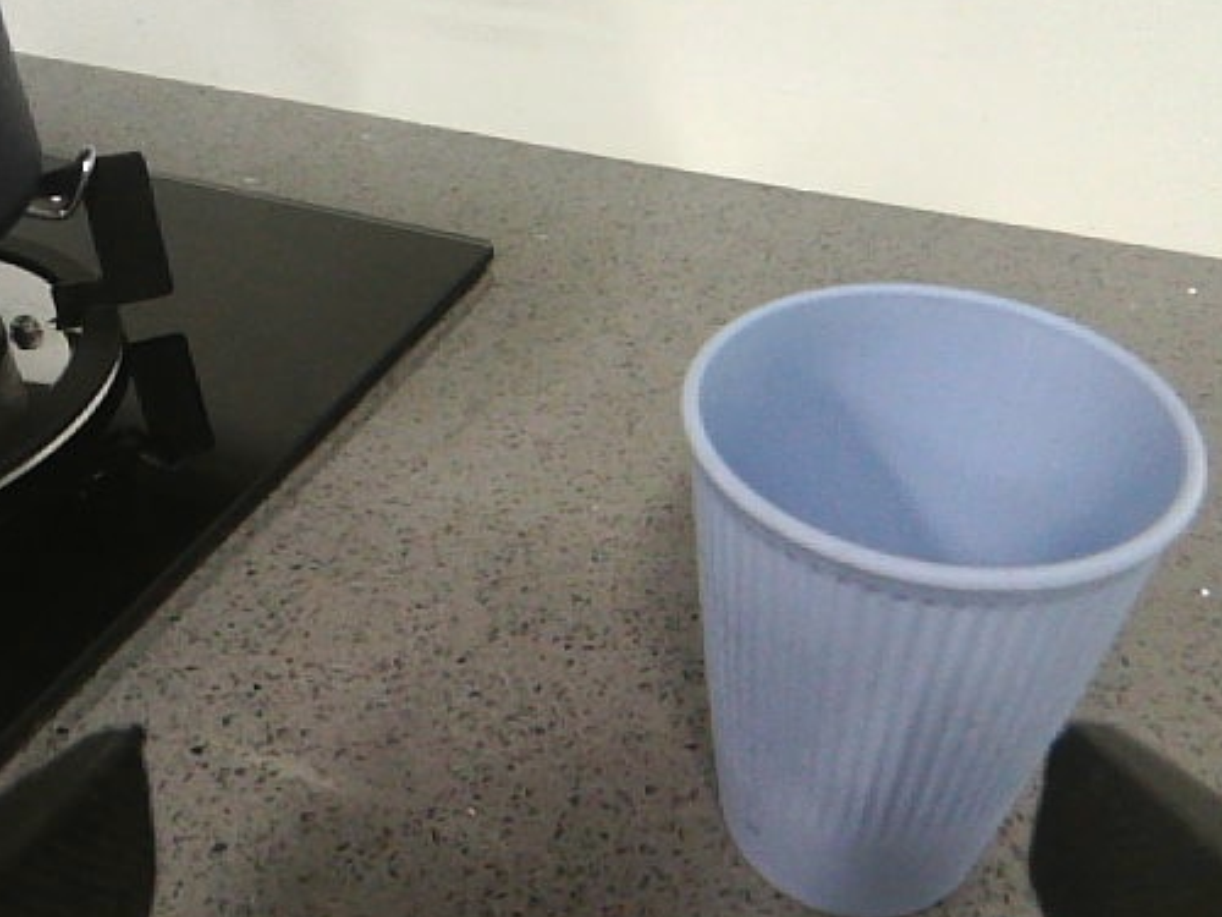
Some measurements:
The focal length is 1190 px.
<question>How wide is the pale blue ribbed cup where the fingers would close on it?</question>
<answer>about 7.4 centimetres</answer>
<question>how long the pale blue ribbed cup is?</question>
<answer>about 11.1 centimetres</answer>
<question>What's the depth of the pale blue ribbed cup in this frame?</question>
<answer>about 23.9 centimetres</answer>
